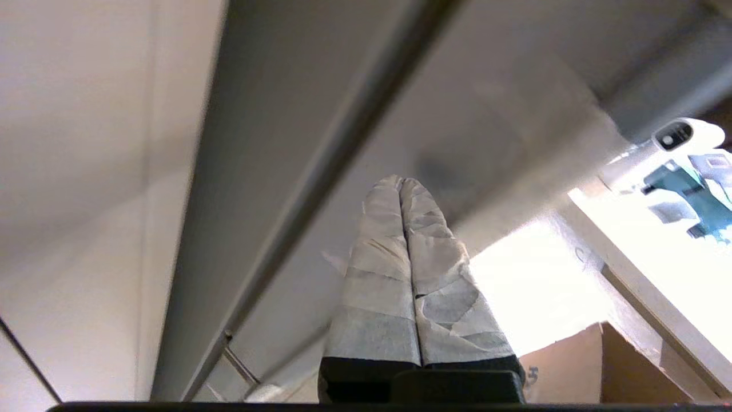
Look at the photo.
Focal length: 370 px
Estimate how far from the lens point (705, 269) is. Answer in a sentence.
The camera is separated from point (705, 269) by 76.6 cm.
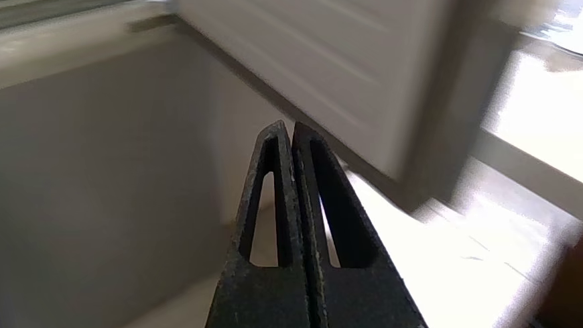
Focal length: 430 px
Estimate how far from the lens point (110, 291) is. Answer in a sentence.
The camera is separated from point (110, 291) by 100.8 cm.
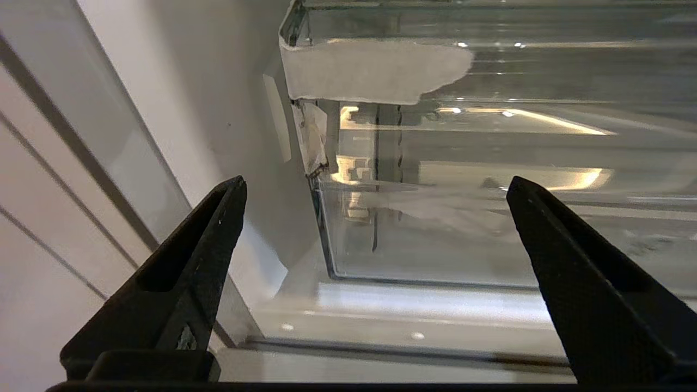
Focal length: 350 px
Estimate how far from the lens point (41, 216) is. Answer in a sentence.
The camera is separated from point (41, 216) by 18.8 cm.
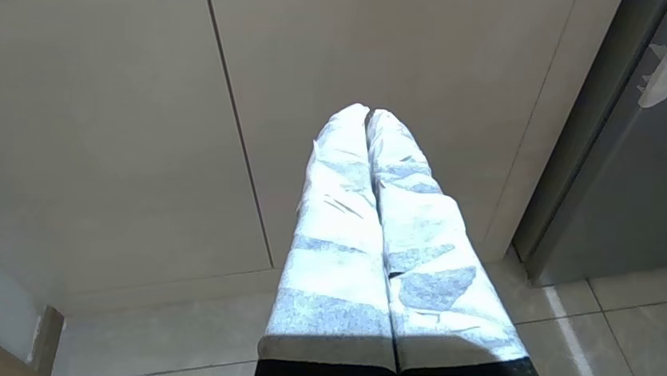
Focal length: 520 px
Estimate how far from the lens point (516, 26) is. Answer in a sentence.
The camera is separated from point (516, 26) by 68.9 cm.
